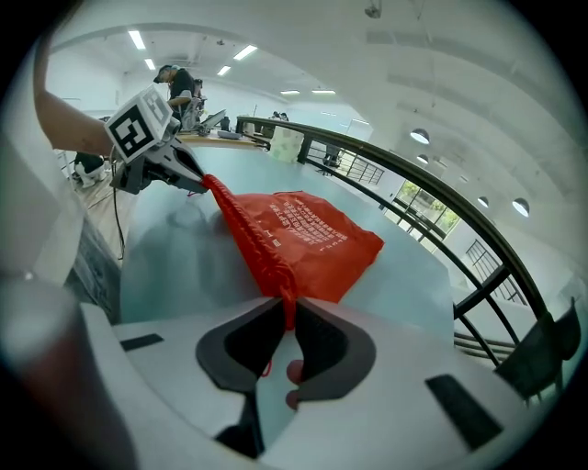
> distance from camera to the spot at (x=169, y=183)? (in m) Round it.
0.18 m.
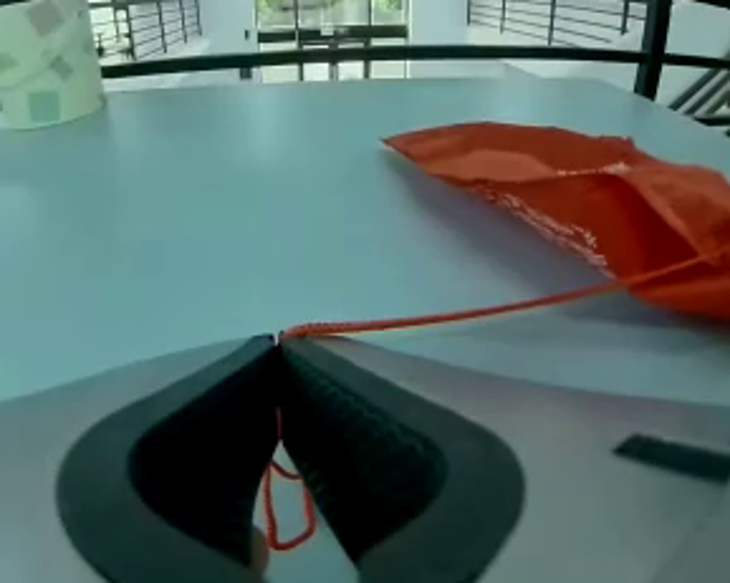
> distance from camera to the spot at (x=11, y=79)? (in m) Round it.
0.32 m.
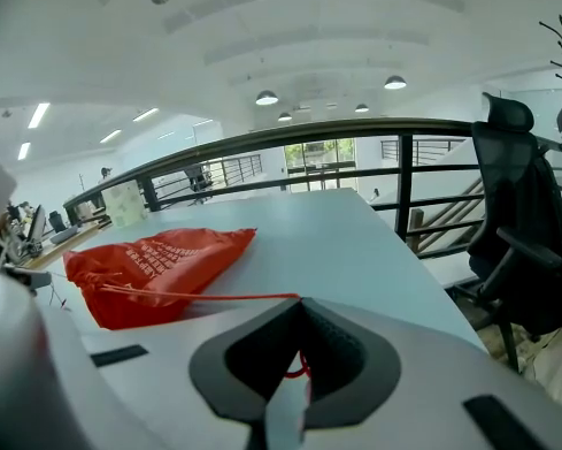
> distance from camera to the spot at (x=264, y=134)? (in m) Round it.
0.68 m.
